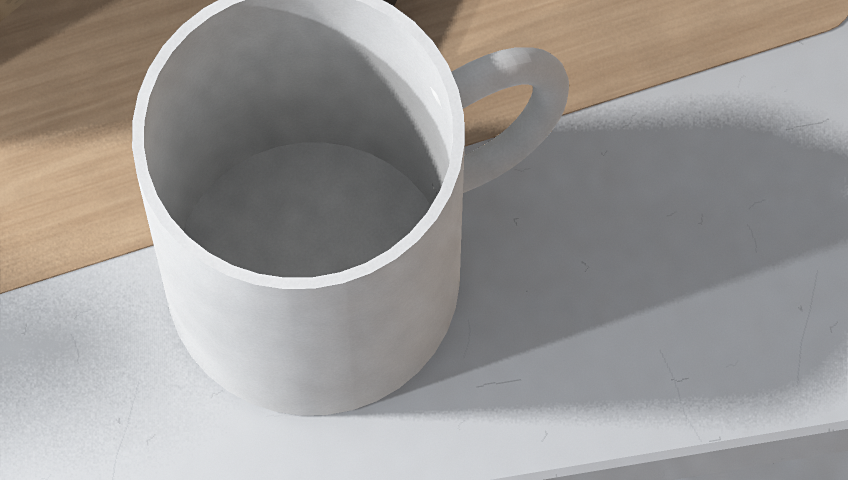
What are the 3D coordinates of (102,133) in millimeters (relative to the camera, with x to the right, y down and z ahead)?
(-94, -31, 909)

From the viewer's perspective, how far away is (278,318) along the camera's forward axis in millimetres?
799

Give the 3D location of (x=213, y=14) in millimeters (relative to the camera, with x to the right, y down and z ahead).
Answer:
(-54, -58, 801)

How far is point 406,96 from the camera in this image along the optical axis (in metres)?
0.84

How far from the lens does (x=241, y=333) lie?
2.690 feet

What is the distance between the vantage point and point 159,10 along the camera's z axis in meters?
0.92

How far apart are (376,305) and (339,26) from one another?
7.7cm

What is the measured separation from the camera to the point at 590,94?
2.997ft

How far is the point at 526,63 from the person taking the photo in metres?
0.82

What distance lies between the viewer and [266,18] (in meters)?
0.82

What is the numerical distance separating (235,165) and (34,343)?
0.254ft

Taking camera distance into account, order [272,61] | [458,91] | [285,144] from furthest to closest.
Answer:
[285,144], [272,61], [458,91]

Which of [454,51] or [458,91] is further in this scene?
[454,51]

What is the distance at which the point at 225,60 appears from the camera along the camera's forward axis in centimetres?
83.1

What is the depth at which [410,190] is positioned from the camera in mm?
899

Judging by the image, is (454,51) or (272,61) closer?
(272,61)

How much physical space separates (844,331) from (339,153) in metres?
0.15

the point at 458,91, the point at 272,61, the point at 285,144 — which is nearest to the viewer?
the point at 458,91

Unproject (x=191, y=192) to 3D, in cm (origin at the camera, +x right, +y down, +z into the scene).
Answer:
(-6.6, -1.4, 88.5)

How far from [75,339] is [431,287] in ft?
0.39

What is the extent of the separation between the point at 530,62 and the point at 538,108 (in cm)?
3.6

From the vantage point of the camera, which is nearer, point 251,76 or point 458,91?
point 458,91
